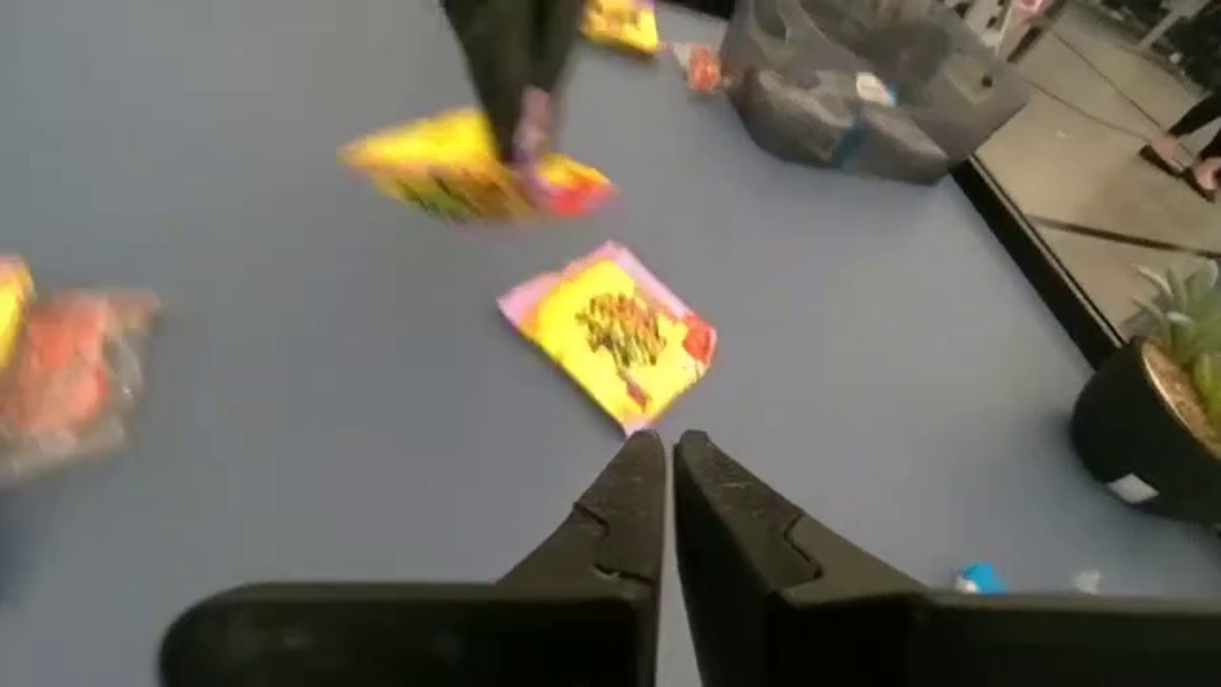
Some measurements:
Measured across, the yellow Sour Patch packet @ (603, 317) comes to 7.7 centimetres.
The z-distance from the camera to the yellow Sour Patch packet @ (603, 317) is 26.7 centimetres.
